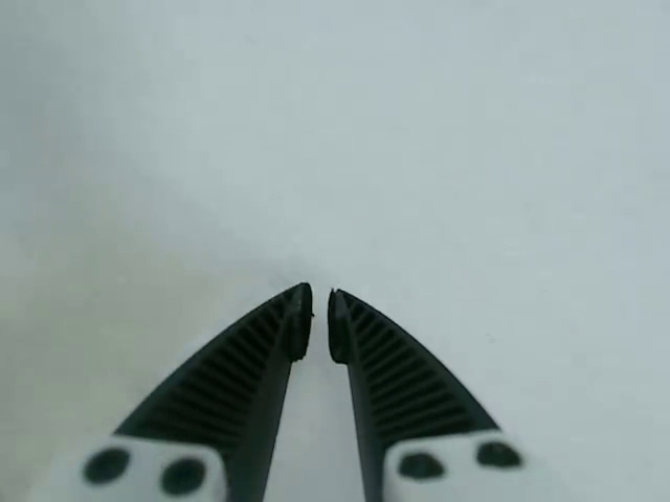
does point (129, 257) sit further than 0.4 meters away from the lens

No.

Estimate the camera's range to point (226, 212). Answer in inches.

Point (226, 212) lies at roughly 6.3 inches from the camera.

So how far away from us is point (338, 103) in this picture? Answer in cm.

From the viewpoint of this photo, point (338, 103) is 16.4 centimeters away.

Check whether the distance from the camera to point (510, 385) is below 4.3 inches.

No.

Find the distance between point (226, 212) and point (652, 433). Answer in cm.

The direct distance between point (226, 212) and point (652, 433) works out to 17.7 centimeters.

